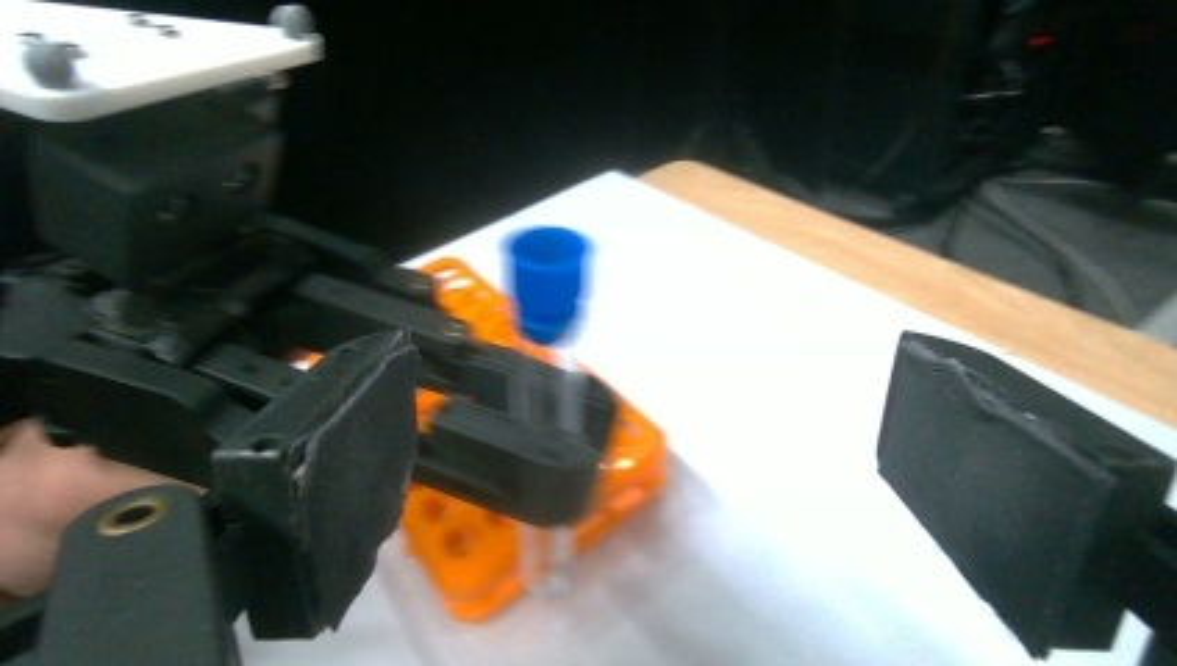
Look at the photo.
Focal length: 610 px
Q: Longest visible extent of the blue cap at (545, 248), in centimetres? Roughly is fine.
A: Approx. 2 centimetres.
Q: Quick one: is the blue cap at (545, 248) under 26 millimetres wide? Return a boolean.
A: True
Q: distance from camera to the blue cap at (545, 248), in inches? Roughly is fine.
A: Approx. 5 inches.
